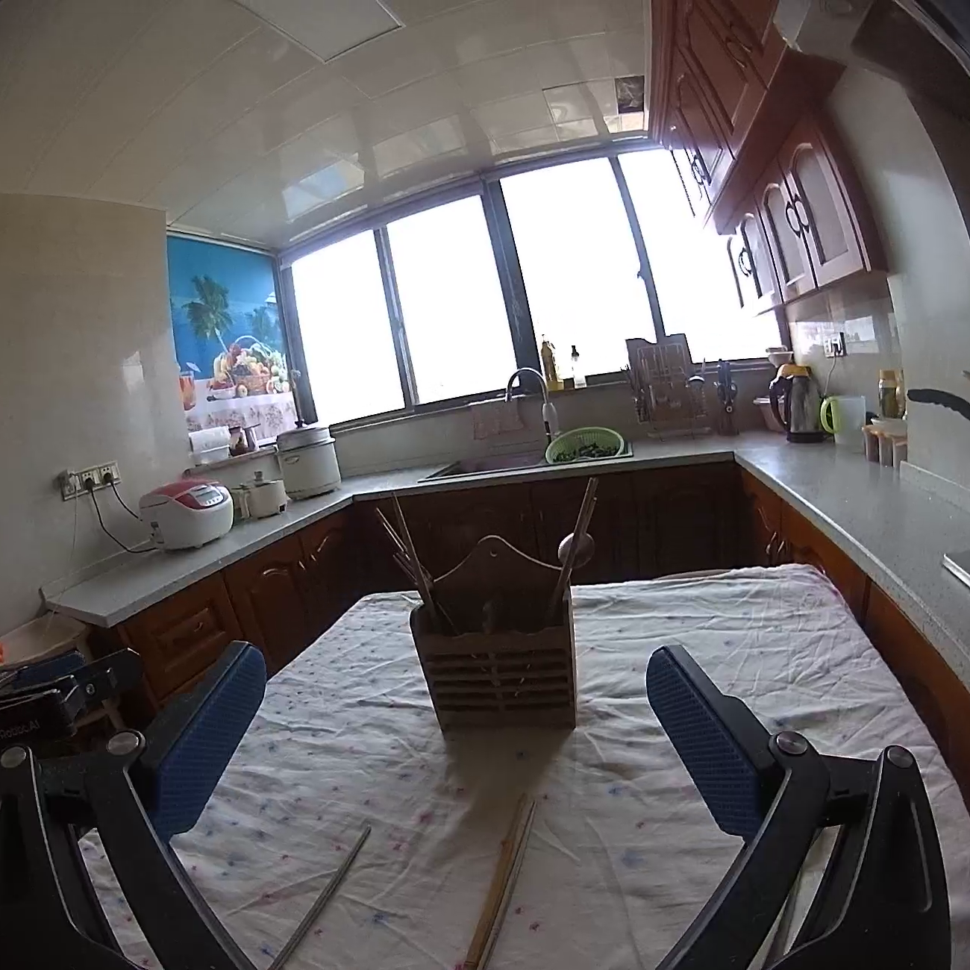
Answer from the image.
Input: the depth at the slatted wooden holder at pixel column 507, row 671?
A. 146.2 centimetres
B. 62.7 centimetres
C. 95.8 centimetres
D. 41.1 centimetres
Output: D. 41.1 centimetres
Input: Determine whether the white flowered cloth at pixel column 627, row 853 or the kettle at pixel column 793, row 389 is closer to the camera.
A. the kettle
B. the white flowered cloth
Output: B. the white flowered cloth
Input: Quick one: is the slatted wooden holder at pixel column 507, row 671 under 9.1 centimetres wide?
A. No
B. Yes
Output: A. No
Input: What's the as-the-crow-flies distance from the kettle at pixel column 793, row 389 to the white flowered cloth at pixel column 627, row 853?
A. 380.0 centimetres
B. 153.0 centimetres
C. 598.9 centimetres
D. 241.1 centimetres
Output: B. 153.0 centimetres
